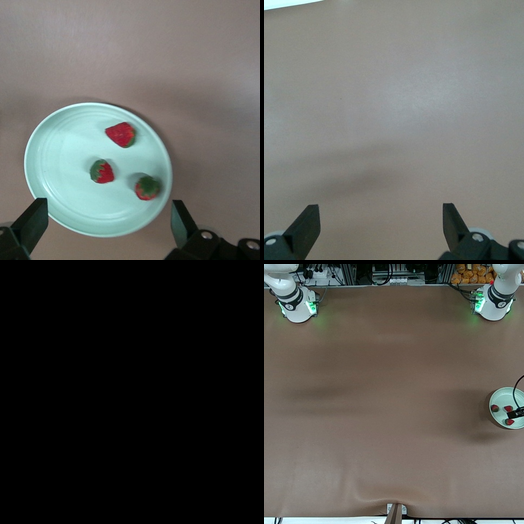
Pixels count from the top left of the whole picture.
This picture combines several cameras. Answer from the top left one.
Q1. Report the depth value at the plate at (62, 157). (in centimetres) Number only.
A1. 29.7

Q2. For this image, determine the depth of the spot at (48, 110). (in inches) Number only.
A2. 11.2

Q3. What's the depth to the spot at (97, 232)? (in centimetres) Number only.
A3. 30.8

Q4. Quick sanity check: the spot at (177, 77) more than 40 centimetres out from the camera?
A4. no

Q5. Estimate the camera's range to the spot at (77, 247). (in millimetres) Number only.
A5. 349

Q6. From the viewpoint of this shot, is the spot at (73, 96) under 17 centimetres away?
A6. no

